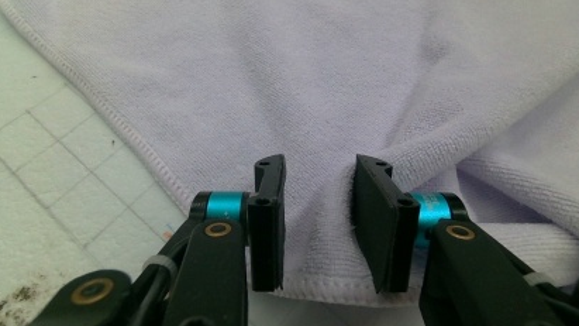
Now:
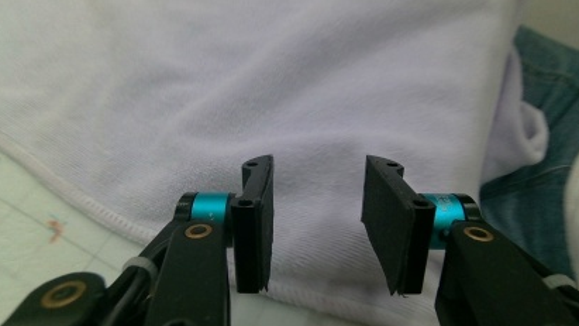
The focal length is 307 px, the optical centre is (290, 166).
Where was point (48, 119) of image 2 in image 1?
[169, 106]
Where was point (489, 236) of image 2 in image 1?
on the gripper
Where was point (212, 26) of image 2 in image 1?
[355, 29]
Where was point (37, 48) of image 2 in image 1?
[162, 22]
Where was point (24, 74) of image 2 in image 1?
[147, 48]
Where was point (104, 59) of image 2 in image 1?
[234, 47]
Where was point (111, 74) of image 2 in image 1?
[241, 65]
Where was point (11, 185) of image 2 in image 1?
[126, 178]
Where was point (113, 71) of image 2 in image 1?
[243, 62]
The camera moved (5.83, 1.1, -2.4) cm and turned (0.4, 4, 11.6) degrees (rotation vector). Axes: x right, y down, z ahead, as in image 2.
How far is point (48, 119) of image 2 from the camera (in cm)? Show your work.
In image 1: (169, 106)
Lens distortion: small
Corrected for the turn = (169, 106) rotated by (-0.4, -4, -11.6) degrees = (134, 135)
Parallax in x = 134 - 48 = 86 px
Pixels from centre = 134 - 290 = -156 px
Depth = (focal length * move right - pixels from centre * move ahead) / parallax = (307 * 5.83 - (-156) * (-2.4)) / 86 = (1789.81 - 374.4) / 86 = 1415.41 / 86 = 16.5 cm
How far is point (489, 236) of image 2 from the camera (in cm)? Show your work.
In image 1: it moves with the camera, so can't triangulate
Depth by eye ~ 6.9 cm
